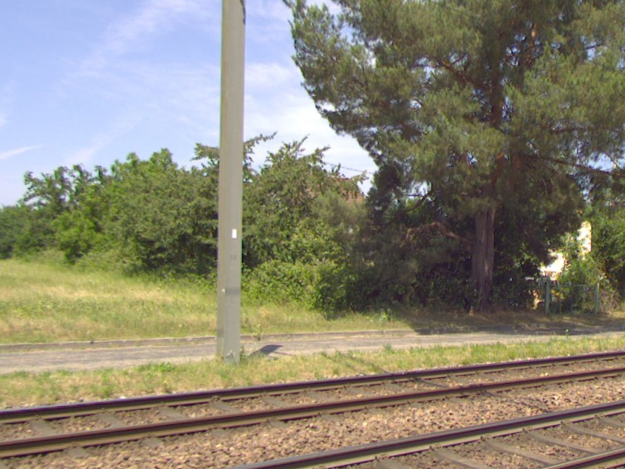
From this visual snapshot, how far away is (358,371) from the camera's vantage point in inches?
474

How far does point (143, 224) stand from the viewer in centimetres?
4183

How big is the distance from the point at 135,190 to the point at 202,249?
1023 cm

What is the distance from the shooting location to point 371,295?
27.4m

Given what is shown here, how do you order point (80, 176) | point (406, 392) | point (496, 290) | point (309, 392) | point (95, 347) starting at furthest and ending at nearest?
point (80, 176) → point (496, 290) → point (95, 347) → point (309, 392) → point (406, 392)

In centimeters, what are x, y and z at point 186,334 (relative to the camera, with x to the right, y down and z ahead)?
(-303, 236, 1798)

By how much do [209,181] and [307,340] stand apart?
19812mm

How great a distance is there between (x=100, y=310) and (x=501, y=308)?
46.0ft

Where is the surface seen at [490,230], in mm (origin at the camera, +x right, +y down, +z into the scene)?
(6394, -178, 25269)

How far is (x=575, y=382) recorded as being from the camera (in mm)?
11306

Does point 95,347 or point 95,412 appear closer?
point 95,412

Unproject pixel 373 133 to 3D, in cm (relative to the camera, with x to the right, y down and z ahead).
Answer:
(181, -281, 2090)

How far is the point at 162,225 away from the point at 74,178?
41988 millimetres

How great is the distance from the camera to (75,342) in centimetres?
1624

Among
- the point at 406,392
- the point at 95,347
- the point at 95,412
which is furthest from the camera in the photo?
the point at 95,347

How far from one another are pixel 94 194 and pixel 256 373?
56.1 meters

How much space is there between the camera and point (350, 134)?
869 inches

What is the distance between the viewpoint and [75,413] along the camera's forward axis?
878cm

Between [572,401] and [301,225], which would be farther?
[301,225]

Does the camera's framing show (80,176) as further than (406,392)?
Yes

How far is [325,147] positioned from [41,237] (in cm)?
5171

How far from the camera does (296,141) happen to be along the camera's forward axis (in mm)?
37530

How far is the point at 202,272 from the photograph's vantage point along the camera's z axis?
128 ft
